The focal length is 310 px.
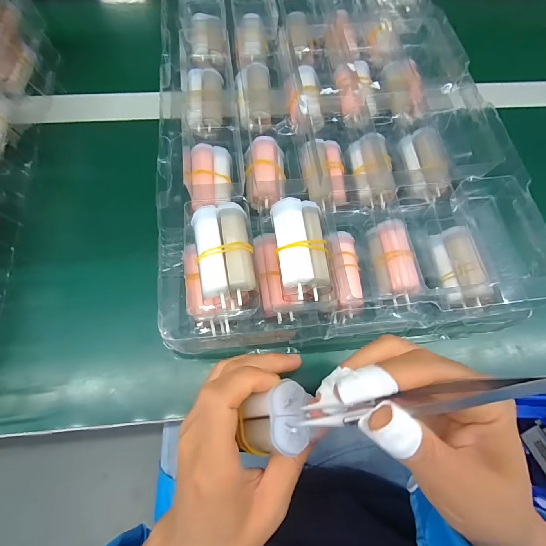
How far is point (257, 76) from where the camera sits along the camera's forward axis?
1.006 ft

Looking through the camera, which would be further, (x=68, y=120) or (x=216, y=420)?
(x=68, y=120)

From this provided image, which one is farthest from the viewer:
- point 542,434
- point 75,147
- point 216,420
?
point 542,434

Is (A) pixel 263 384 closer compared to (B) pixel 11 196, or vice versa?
(A) pixel 263 384

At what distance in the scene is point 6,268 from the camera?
0.840 ft

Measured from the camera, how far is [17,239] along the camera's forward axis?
0.880ft

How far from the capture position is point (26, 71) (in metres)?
0.325

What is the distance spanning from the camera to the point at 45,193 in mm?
297

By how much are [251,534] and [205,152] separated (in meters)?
0.274

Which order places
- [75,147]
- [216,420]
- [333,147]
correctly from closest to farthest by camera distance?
[216,420] < [333,147] < [75,147]

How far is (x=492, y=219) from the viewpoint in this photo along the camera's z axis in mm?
259

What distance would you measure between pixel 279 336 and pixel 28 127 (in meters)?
0.321

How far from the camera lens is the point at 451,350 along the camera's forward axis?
25.4 cm

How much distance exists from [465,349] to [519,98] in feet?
3.675

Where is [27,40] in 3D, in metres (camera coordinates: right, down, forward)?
(-0.253, -0.240, 0.318)

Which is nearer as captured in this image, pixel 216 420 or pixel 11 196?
pixel 216 420

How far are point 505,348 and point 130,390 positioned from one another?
301mm

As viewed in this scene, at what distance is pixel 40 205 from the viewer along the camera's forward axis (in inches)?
11.44

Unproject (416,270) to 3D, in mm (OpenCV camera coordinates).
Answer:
(113, -2, 244)

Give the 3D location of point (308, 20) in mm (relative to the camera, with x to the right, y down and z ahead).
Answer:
(41, -289, 354)

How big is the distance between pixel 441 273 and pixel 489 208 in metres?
0.069

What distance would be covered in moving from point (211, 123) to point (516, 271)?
11.56 inches

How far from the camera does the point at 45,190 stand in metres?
0.298
